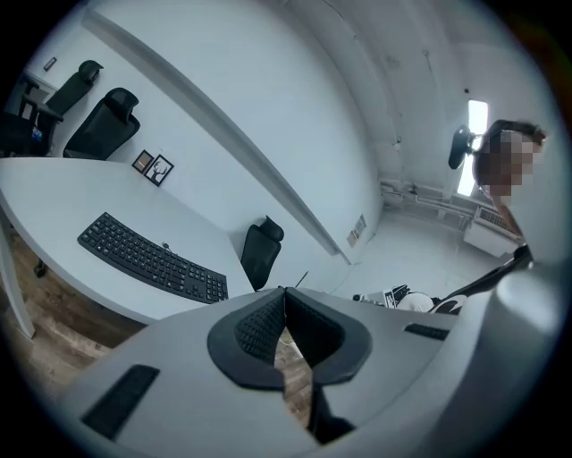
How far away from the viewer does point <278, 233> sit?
Estimated at 132.7 cm.
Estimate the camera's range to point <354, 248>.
Approximately 224.4 cm.
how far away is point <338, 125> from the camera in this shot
It's 129.6 cm away.
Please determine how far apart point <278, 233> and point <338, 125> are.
Around 141.9 cm.
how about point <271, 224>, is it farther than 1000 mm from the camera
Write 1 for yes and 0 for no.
1
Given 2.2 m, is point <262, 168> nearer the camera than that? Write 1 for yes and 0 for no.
1
